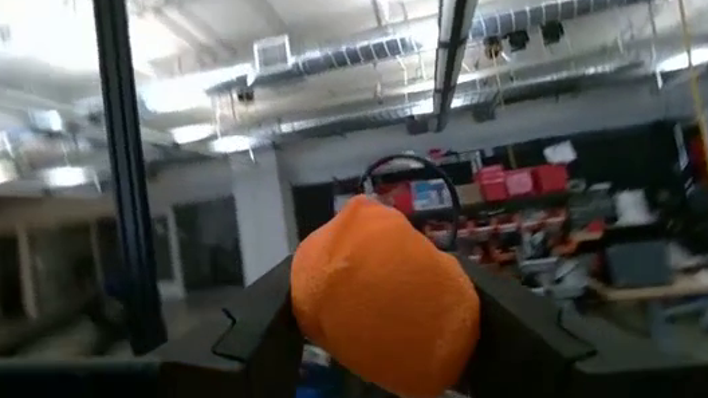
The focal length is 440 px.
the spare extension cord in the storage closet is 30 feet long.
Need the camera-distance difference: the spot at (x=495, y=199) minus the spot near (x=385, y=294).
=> 199 centimeters
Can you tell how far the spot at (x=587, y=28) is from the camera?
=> 405 centimeters
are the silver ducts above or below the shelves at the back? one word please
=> above
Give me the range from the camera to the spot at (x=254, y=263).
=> 471 centimeters
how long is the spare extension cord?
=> 30 feet
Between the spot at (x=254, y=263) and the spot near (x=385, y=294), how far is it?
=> 482 centimeters
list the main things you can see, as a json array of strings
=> ["orange object", "black gripper", "ceiling lights", "silver ducts", "red bins", "shelves", "white pillar"]
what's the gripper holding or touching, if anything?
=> a soft-looking orange object
